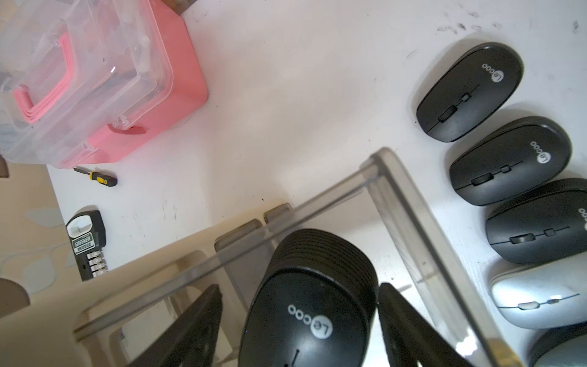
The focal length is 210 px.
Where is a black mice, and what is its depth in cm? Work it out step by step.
Pixel: (480, 82)
Endpoints: (448, 70), (491, 113)
Apparent size = √((491 - 448)² + (113 - 70)²) = 61 px
Physical size ≈ 5.6 cm
Distance from the camera = focal length × physical size / apparent size = 210 × 5.6 / 61 = 19.3 cm
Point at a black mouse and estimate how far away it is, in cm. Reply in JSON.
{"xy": [537, 227], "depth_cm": 19.0}
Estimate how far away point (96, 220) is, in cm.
40.3
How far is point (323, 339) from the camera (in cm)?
9.1
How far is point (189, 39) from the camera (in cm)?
31.6
